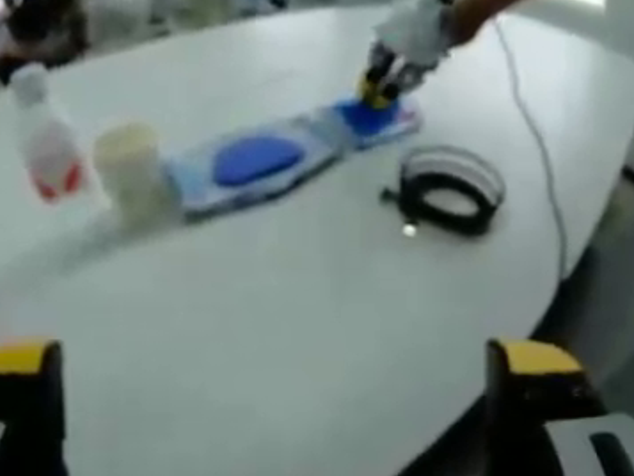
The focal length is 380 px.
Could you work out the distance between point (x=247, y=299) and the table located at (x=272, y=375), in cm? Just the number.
7.1
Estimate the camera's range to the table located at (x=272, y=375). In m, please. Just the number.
0.243
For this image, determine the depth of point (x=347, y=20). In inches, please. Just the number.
43.8
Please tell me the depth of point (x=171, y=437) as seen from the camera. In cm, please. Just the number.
20.2
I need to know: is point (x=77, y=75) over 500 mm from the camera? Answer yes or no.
yes
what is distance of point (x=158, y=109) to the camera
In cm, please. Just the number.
56.3
